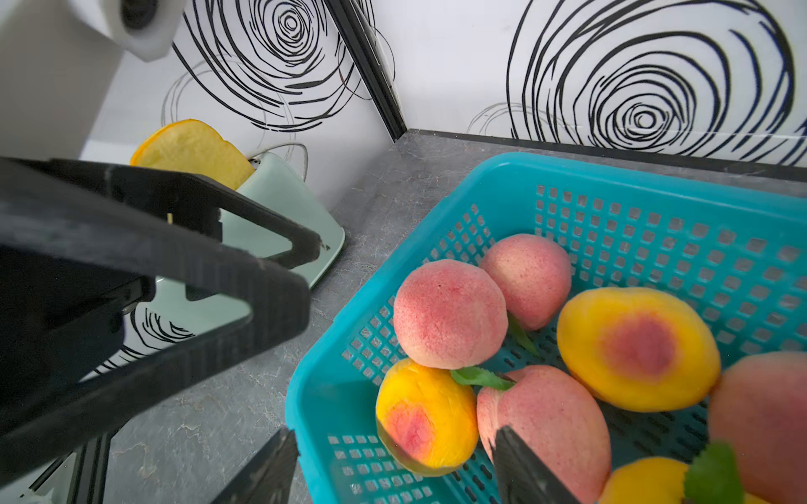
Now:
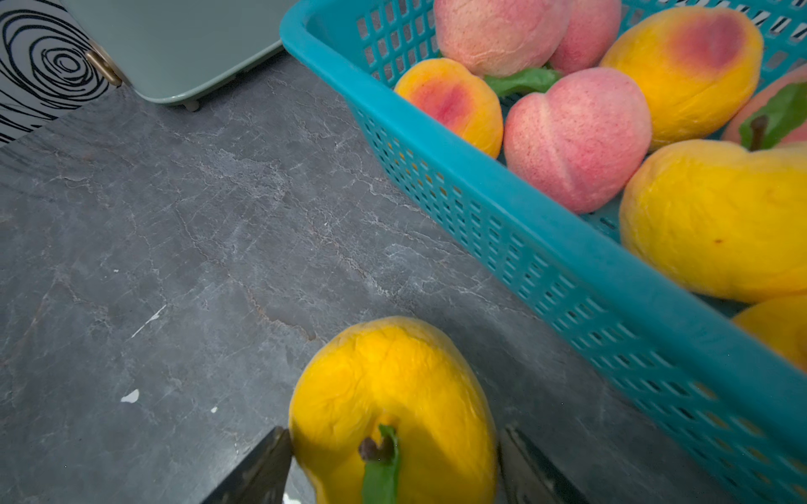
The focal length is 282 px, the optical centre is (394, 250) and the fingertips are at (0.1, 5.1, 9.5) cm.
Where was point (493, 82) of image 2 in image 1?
[455, 375]
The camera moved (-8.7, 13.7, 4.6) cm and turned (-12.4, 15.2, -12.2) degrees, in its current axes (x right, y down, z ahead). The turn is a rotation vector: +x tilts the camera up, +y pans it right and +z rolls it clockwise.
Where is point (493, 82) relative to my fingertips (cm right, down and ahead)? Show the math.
Same point in image 1: (455, 375)
Lens distortion: small, but non-square pixels can throw off triangulation
Depth by eye ≈ 17.3 cm
Right of the camera ≈ 6.0 cm
Down from the camera ≈ -9.7 cm
Offset = (right, down, depth) - fingertips = (6.0, -9.7, 17.3) - (0.1, 5.1, 9.5) = (5.9, -14.8, 7.8) cm
Between the fingers? no
